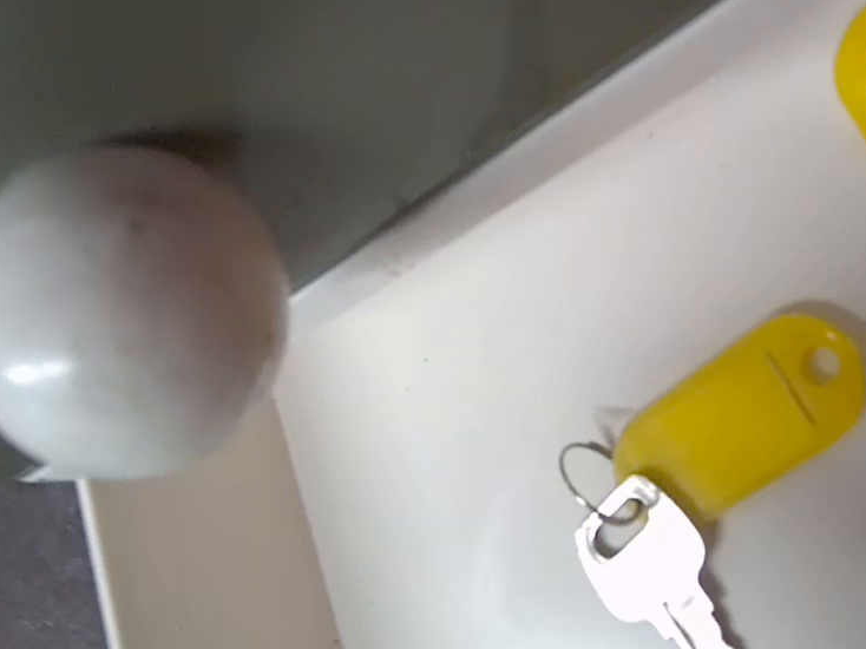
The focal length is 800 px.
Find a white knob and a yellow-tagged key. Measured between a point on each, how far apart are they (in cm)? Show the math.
White knob: pixel (119, 284), depth: about 6.5 cm
Yellow-tagged key: pixel (756, 412), depth: about 14.0 cm
Difference across the image: about 7.7 cm
Depth difference = 14.0 - 6.5 = 7.5 cm
Distance = sqrt(difference across the image^2 + depth difference^2) = sqrt(7.7^2 + 7.5^2) = 10.7 cm
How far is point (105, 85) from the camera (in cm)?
6.4
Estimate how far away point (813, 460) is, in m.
0.136
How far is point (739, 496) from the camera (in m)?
0.142
